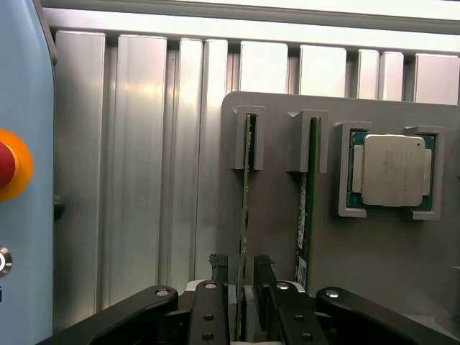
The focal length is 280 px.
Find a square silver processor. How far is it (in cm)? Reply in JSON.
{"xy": [393, 159], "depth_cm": 16.9}
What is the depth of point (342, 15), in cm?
18.9
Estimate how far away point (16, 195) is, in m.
0.14
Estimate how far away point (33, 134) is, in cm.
14.3
